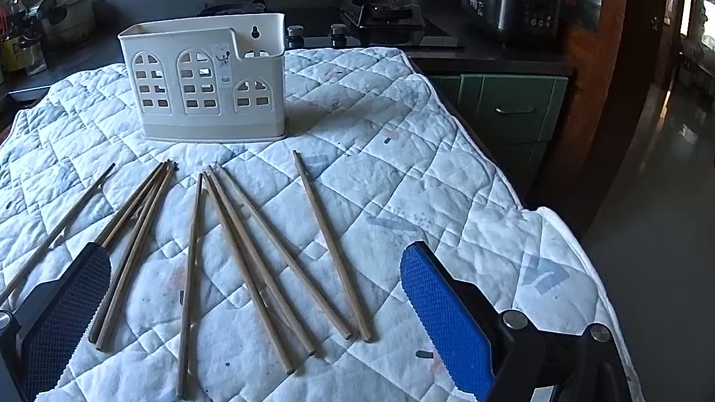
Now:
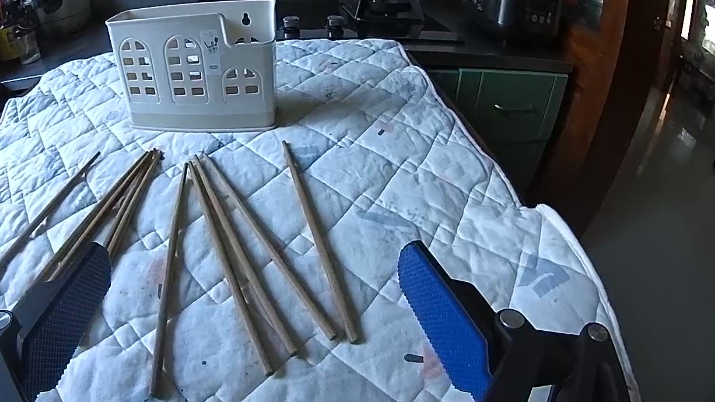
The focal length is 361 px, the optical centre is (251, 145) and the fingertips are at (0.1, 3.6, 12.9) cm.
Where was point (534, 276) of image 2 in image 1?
[536, 275]
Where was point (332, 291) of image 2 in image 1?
[346, 293]
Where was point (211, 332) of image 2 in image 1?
[233, 335]
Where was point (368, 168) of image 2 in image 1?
[376, 175]
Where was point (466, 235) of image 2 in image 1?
[470, 237]
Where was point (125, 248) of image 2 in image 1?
[145, 257]
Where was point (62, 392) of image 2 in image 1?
[89, 396]
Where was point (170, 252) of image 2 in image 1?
[190, 260]
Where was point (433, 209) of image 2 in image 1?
[438, 213]
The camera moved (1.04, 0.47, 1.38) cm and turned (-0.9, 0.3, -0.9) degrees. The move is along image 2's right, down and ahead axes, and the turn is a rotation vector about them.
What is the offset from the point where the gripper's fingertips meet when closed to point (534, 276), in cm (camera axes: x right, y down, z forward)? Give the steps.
Same point in image 1: (536, 275)
Lens distortion: too large to triangulate
Estimated depth ~ 20.0 cm
Right of the camera ~ 21.9 cm
Down from the camera ~ 10.2 cm
Offset = (right, down, depth) - fingertips = (21.9, 10.2, 20.0) - (0.1, 3.6, 12.9) = (21.8, 6.6, 7.1) cm
Between the fingers? no
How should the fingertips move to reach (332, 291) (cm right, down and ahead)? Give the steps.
Same point in image 1: (346, 293)
Lens distortion: too large to triangulate
Estimated depth ~ 23.7 cm
Right of the camera ~ 5.7 cm
Down from the camera ~ 10.4 cm
Offset = (right, down, depth) - fingertips = (5.7, 10.4, 23.7) - (0.1, 3.6, 12.9) = (5.6, 6.8, 10.8) cm
Between the fingers? no
